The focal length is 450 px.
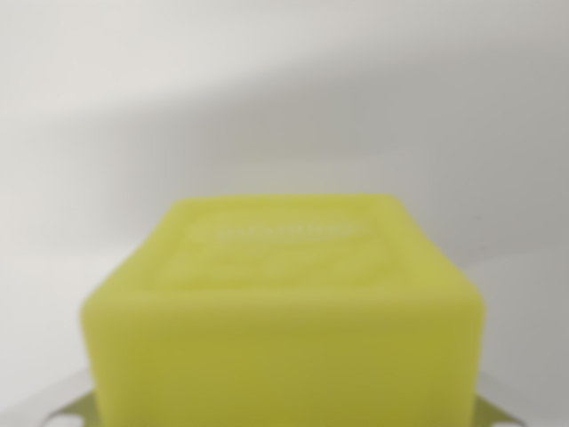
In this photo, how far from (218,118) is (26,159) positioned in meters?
0.06

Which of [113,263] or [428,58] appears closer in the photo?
[428,58]

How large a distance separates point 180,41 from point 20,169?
0.07 meters

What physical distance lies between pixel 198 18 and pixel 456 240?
0.11 metres

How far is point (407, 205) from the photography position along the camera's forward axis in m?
0.15

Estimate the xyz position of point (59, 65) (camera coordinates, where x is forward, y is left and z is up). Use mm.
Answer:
(137, 70, 45)

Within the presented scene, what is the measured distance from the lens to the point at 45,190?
14.9 cm

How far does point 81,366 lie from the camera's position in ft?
0.56

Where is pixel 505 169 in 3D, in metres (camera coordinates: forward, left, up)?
(0.147, -0.069, 0.015)

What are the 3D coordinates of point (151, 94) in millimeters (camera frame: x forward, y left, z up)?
(140, 43, 37)

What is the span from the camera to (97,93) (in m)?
0.14

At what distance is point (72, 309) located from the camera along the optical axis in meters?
0.16

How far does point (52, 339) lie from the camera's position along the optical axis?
167 millimetres

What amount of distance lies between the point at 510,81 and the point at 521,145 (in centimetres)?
2.1

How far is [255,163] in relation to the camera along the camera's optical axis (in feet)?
0.48

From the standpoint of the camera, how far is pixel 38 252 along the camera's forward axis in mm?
156

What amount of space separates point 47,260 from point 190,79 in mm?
80

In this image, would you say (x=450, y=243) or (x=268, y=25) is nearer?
(x=268, y=25)

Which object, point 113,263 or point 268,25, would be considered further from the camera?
point 113,263

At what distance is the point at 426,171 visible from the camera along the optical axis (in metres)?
0.15

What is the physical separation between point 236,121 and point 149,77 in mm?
29
